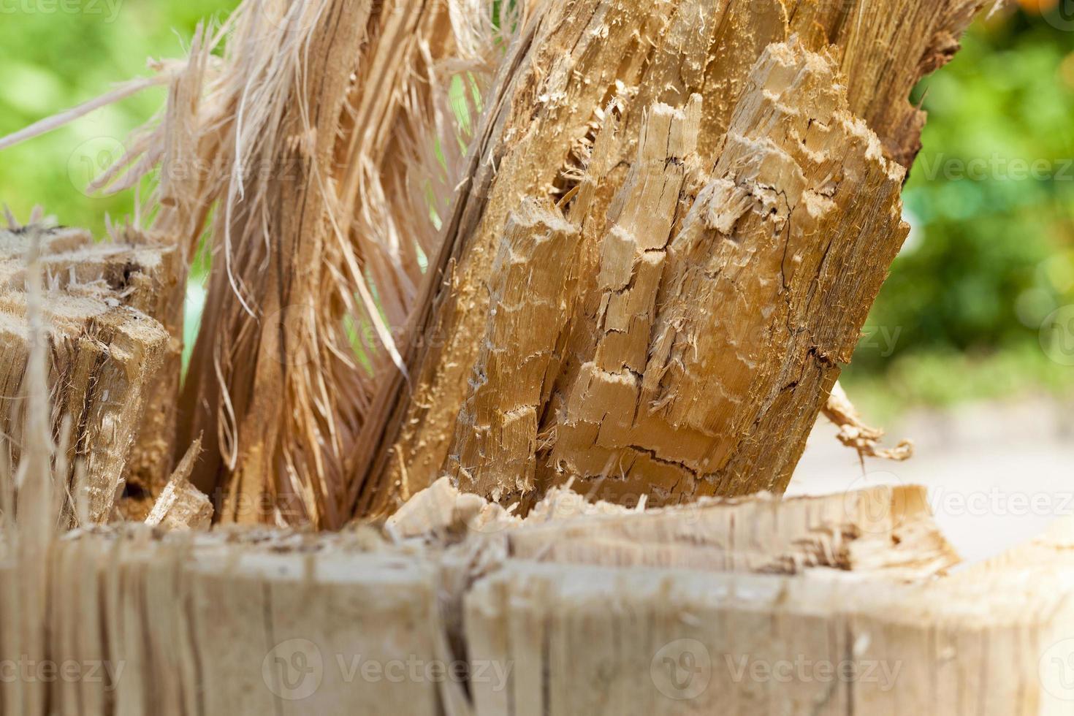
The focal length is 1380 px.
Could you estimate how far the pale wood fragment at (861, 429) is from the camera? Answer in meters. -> 0.580 metres.
